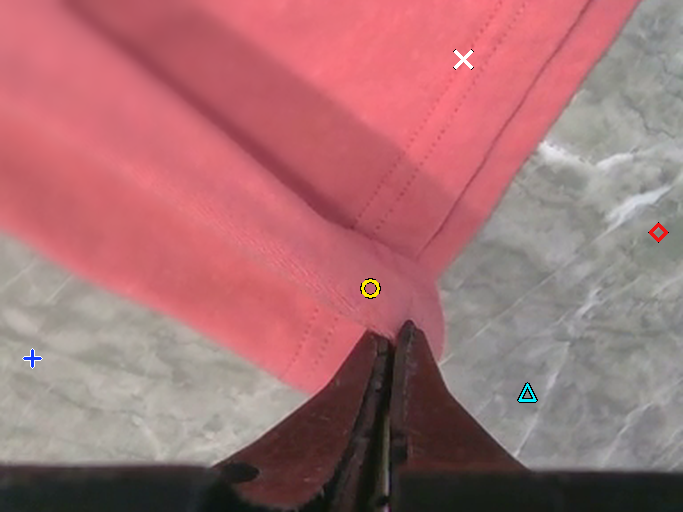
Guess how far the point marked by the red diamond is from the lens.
20.7 centimetres
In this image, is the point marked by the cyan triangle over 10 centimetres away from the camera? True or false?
true
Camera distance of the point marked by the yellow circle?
17.1 centimetres
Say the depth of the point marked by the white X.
18.7 centimetres
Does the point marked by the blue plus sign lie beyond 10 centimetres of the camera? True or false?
true
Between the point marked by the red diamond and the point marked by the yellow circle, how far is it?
9.9 centimetres
